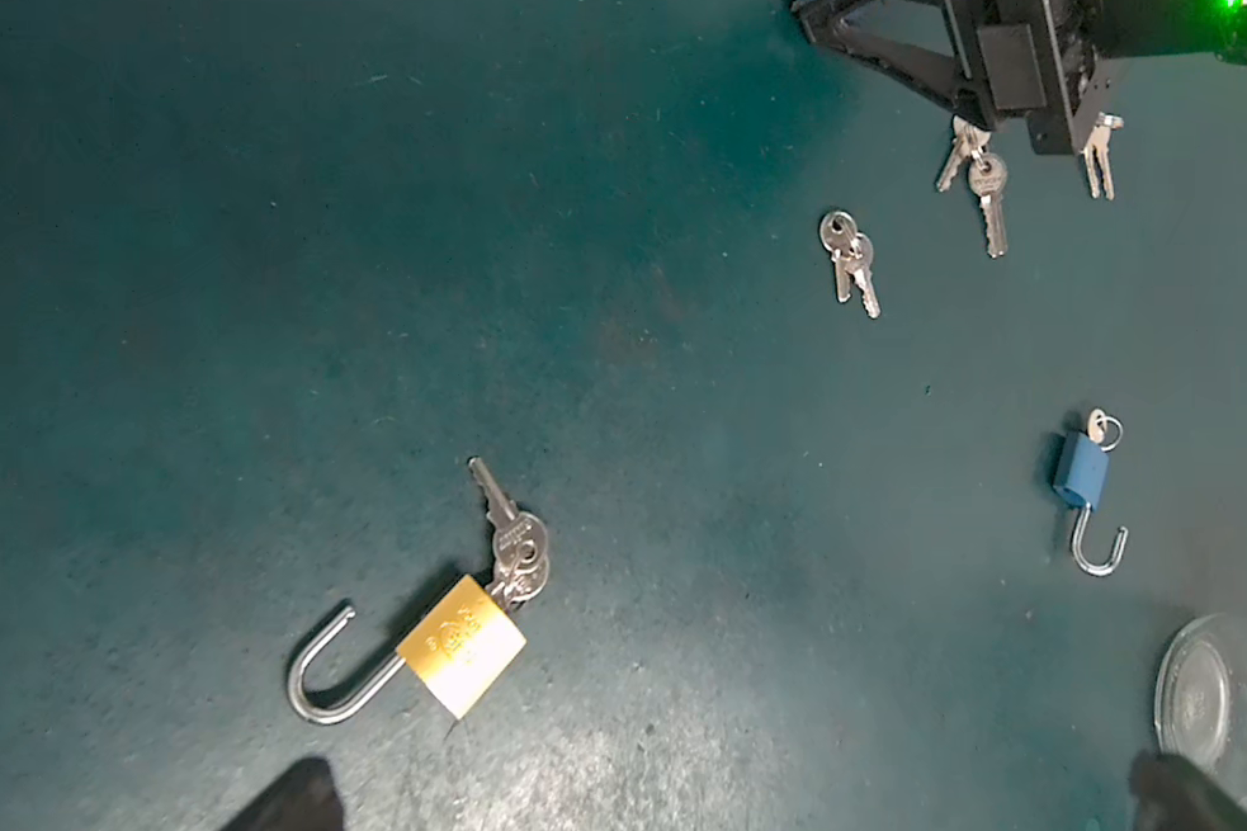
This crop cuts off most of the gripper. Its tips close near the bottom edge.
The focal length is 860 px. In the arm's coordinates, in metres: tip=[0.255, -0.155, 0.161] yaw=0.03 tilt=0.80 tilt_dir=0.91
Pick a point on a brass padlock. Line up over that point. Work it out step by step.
Brass padlock: pixel (459, 645)
Spot straight below the gripper: (396, 601)
Offset right in the picture ≈ 0.014 m
Offset up in the picture ≈ -0.010 m
Picture right, in the arm's axes = (cos(yaw), sin(yaw)) = (cos(0.03), sin(0.03)) = (1.000, 0.030)
Picture up, in the arm's axes = (-sin(yaw), cos(yaw)) = (-0.030, 1.000)
Move = offset right × picture right + offset up × picture up = 0.014 × (1.000, 0.030) + (-0.010) × (-0.030, 1.000) = (0.014, -0.010) m
Goal = tip + move = (0.255, -0.155) + (0.014, -0.010) = (0.269, -0.165) m
Length of the move = √(0.014² + (-0.010)²) = 0.017 m
Lined up already (within 0.02 m)? 0.017 < 0.02, so yes
